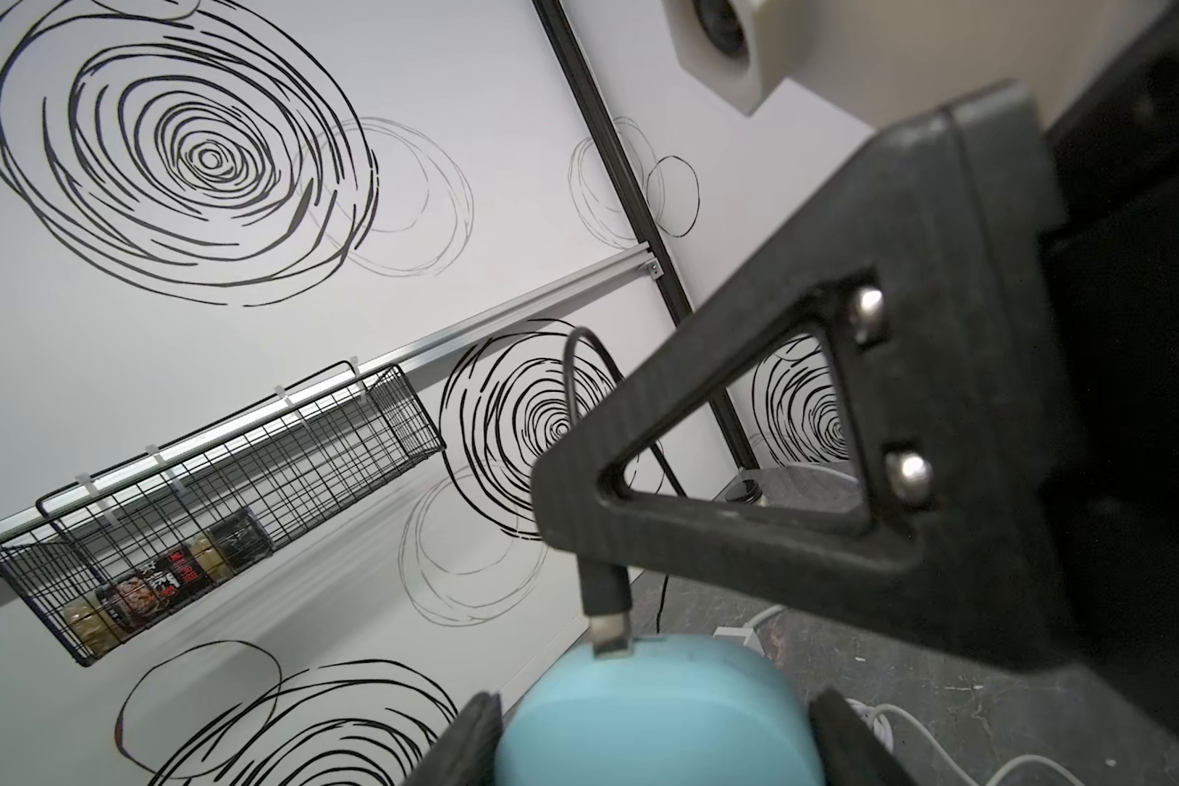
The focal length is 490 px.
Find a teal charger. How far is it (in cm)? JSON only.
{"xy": [659, 747], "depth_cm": 7.3}
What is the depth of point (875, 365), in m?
0.06
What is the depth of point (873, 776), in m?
0.07
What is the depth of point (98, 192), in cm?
46.7
